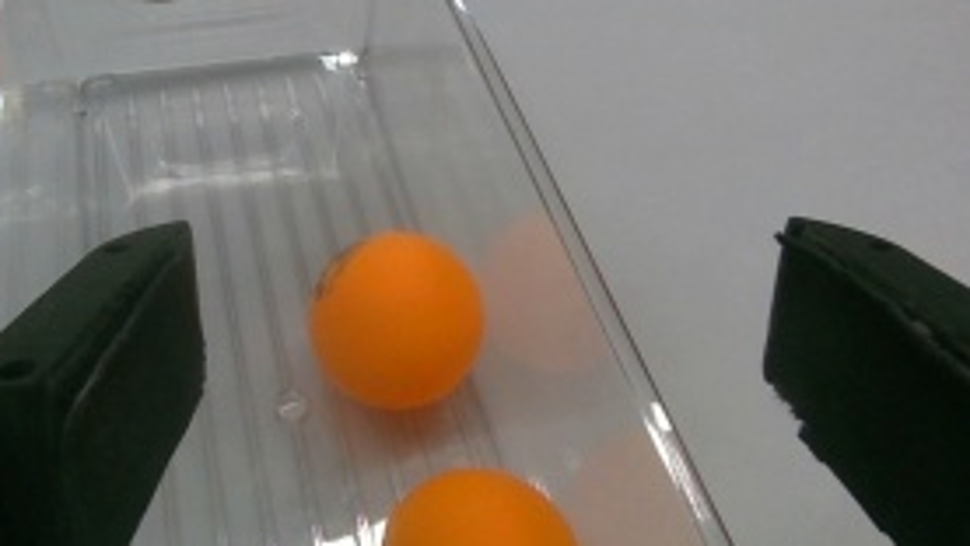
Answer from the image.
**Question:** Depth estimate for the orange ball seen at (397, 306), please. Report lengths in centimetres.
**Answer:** 16.4

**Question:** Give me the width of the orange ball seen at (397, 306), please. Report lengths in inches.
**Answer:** 1.5

